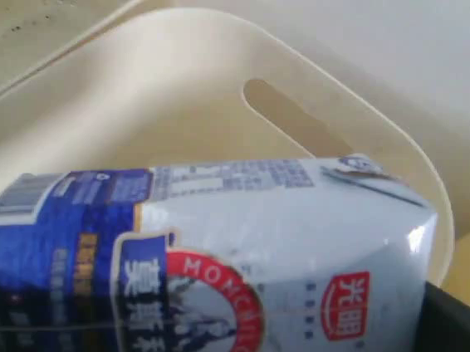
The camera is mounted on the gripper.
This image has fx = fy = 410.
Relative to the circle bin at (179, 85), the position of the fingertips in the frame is lower.
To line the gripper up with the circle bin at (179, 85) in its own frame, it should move 0.01m to the left and 0.04m up.
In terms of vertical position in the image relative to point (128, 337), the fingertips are further up.
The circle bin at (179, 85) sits 0.14m from the gripper's fingertips.
